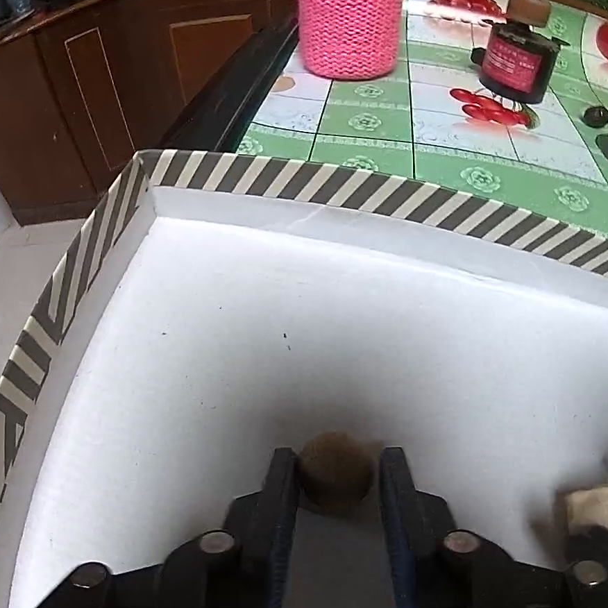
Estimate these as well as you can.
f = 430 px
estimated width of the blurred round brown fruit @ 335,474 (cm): 2
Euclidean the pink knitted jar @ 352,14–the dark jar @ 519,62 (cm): 13
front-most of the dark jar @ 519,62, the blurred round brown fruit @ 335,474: blurred round brown fruit
